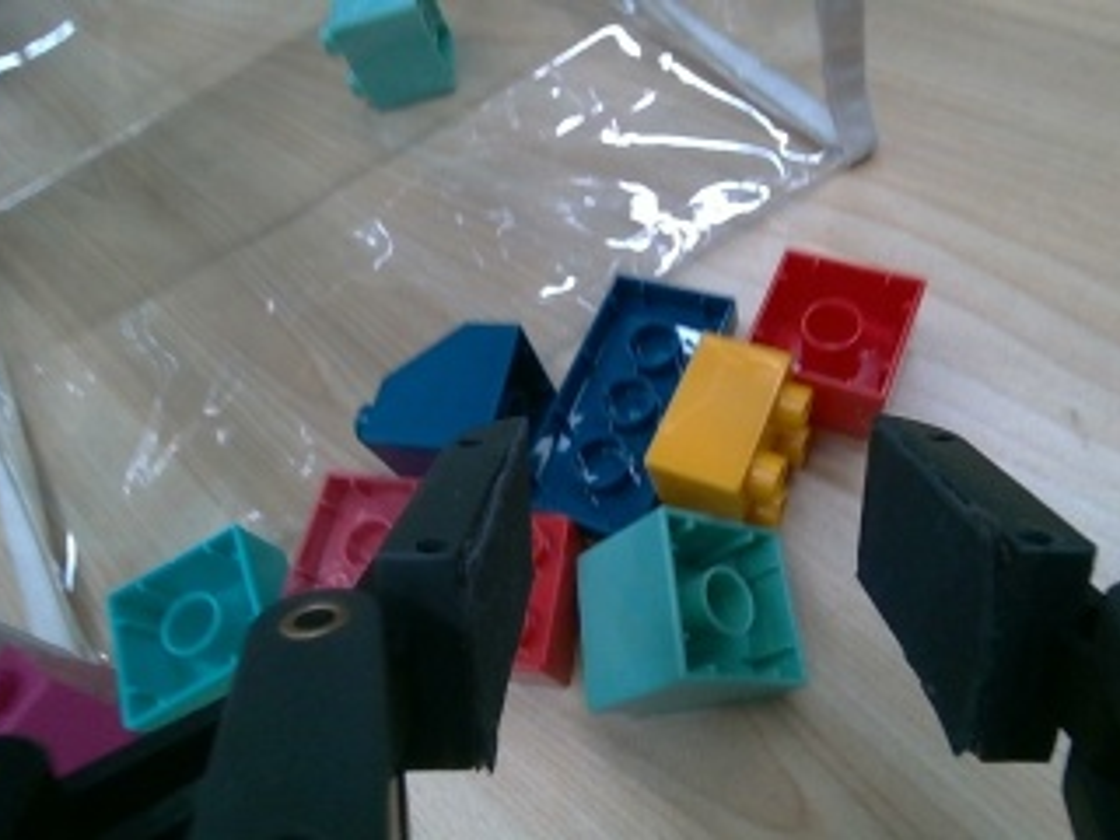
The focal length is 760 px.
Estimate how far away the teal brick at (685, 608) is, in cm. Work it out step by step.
True span ~ 4.0 cm
Opposite edges: (584, 616), (790, 600)
Span in pixels = sqrt((790 - 584)**2 + (616 - 600)**2) = 207 px
Depth = focal length * true span / span in pixels = 760 * 4.0 / 207 = 14.7 cm
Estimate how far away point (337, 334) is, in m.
0.215
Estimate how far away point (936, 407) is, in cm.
17.3
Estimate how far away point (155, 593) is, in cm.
16.4
